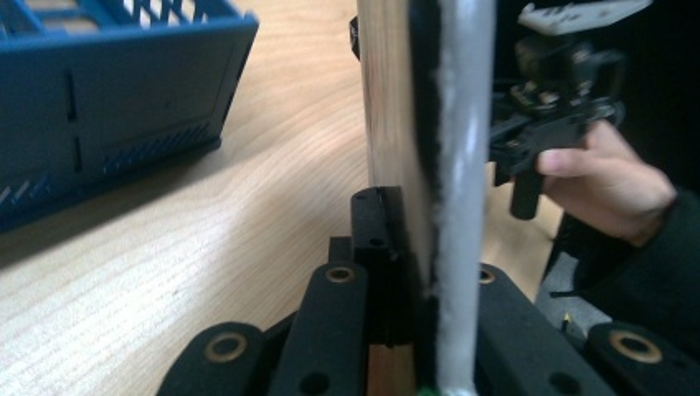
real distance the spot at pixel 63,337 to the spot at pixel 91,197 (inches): 2.7
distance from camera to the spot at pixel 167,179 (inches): 8.2
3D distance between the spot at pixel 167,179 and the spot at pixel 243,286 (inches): 3.1
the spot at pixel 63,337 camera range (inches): 5.9
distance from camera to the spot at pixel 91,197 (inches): 7.1
